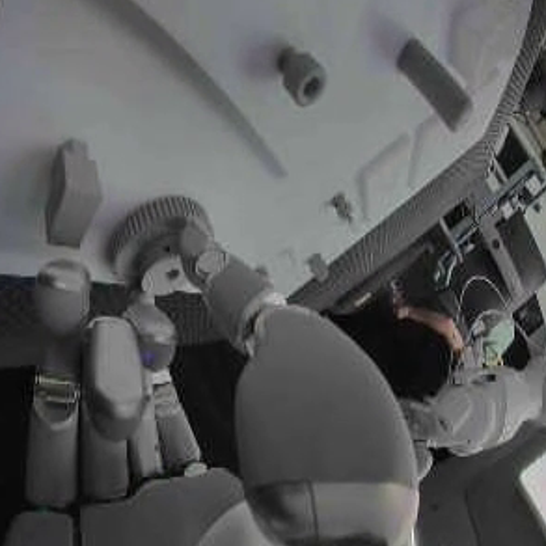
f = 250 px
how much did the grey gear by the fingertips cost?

Can't tell from the photo.

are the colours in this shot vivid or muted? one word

Muted

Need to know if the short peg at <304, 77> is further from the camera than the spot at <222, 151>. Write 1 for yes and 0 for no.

0

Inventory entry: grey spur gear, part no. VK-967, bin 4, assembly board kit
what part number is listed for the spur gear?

VK-967

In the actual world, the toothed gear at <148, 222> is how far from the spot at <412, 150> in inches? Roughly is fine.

9 in.

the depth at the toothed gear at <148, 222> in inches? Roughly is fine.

4 in.

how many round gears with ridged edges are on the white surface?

There is one.

